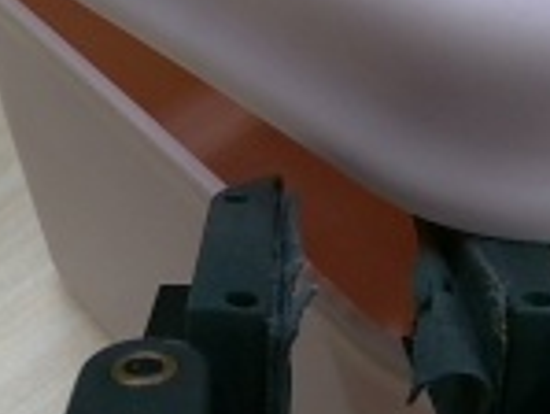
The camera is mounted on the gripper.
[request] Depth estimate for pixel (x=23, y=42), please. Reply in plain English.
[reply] Pixel (x=23, y=42) sits about 16.3 cm away.
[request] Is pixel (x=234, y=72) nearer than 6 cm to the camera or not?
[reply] No
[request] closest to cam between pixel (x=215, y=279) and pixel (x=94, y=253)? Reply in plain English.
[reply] It's pixel (x=215, y=279).
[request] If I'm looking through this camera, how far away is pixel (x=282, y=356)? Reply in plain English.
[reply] Around 8.1 cm.
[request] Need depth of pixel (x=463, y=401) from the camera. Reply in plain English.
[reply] Its depth is about 8.0 cm.
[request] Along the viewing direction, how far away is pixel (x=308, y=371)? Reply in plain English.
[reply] The camera is 12.6 cm from pixel (x=308, y=371).
